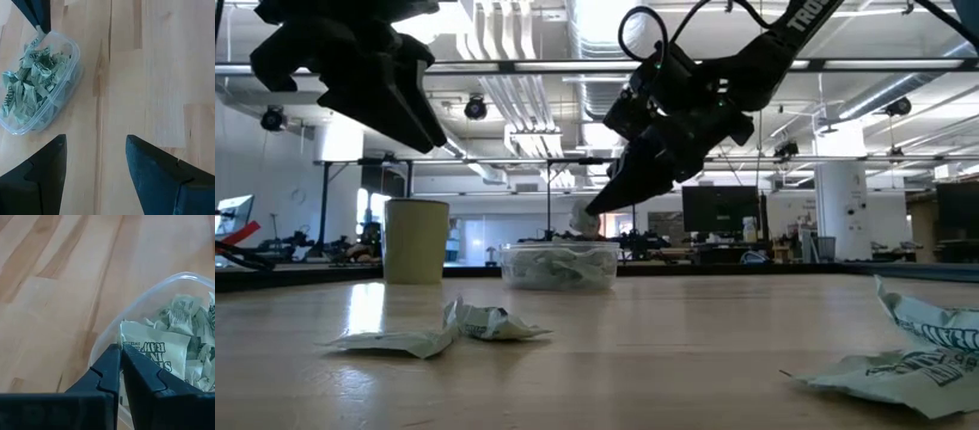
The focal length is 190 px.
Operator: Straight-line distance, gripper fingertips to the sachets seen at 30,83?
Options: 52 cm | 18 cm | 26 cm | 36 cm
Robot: 18 cm
